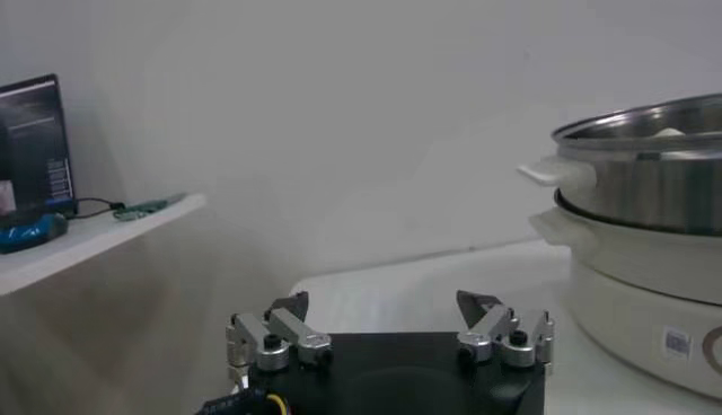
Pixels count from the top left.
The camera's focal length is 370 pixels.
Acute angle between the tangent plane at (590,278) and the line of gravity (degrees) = 2 degrees
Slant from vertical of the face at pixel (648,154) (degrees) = 0 degrees
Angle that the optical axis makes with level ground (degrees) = 13 degrees
